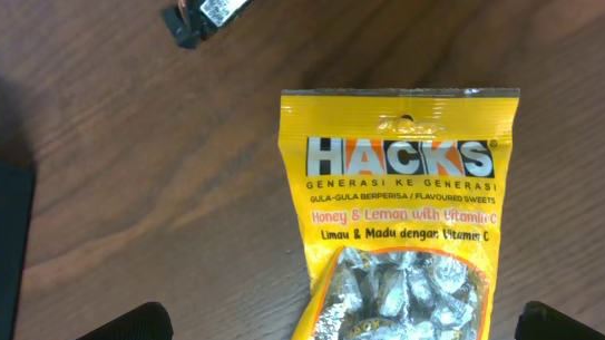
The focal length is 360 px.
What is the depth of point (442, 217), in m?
0.158
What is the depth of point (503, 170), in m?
0.166
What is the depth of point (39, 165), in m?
0.223
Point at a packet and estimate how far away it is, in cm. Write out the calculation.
Position in the image: (396, 155)
Edge pixels: (303, 239), (498, 250)
Apparent size = sqrt((498 - 303)^2 + (250 - 239)^2) = 195 px
Actual size: about 8.8 cm
Distance = focal length * actual size / apparent size = 360 * 8.8 / 195 = 16.2 cm
